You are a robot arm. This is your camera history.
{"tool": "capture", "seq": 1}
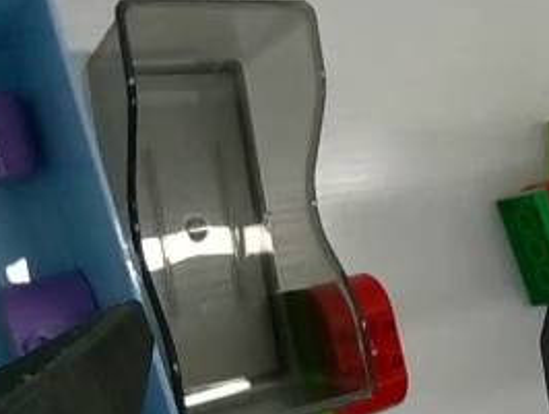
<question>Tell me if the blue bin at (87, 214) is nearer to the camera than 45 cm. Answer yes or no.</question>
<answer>Yes</answer>
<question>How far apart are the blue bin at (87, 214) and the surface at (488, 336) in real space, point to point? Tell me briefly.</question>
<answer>About 22.8 cm apart.</answer>
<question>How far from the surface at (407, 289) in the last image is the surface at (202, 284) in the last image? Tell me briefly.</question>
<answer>Approximately 10.8 cm.</answer>
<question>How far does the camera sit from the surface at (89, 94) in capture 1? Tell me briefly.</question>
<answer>It's 35.2 cm away.</answer>
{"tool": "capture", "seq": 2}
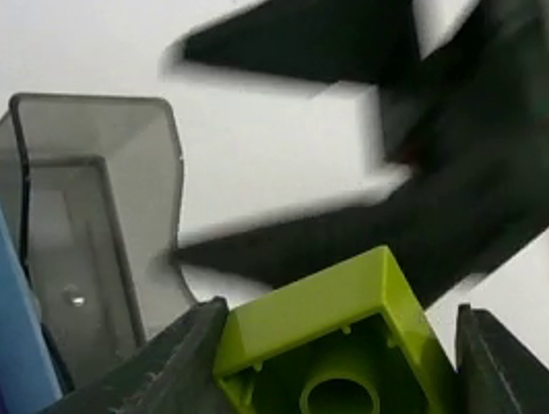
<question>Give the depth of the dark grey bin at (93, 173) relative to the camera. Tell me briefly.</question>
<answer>The depth is 44.8 cm.</answer>
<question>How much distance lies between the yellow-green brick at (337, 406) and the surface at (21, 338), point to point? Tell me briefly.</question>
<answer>They're about 22.7 cm apart.</answer>
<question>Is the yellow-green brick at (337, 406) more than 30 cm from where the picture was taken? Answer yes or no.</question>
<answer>No</answer>
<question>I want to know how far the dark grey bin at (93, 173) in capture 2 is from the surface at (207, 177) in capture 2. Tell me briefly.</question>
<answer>It comes to 7.2 cm.</answer>
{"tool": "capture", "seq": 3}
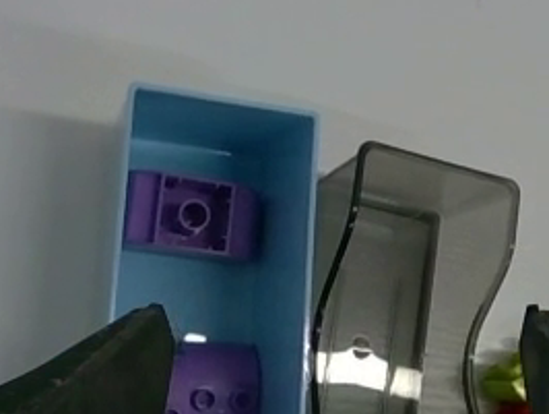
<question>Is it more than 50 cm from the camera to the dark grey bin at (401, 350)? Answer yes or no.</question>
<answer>No</answer>
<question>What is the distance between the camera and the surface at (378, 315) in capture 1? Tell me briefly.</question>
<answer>It's roughly 35.1 cm from the lens.</answer>
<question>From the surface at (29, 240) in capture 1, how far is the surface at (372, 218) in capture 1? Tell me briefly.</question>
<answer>It comes to 16.1 cm.</answer>
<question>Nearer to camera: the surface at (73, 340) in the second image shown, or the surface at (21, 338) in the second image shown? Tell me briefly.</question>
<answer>That's the surface at (21, 338) in the second image shown.</answer>
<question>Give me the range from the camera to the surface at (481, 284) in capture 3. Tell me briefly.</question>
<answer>Close to 36.4 cm.</answer>
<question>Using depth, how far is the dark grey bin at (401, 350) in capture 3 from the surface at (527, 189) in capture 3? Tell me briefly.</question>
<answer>I get 11.9 cm.</answer>
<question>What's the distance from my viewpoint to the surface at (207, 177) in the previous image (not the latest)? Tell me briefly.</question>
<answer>49.4 cm.</answer>
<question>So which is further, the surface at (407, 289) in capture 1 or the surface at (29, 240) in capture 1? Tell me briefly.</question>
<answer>The farther one is the surface at (407, 289) in capture 1.</answer>
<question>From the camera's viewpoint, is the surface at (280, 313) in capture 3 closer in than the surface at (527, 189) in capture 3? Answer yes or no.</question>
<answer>Yes</answer>
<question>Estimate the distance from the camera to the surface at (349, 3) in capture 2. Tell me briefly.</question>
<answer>Approximately 28.9 cm.</answer>
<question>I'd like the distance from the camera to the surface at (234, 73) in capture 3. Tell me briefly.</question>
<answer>Roughly 39.4 cm.</answer>
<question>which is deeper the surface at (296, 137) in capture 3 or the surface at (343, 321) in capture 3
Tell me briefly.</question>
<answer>The surface at (343, 321) in capture 3, it's more distant.</answer>
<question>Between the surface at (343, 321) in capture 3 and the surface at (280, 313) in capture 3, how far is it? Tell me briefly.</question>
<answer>Roughly 6.4 cm.</answer>
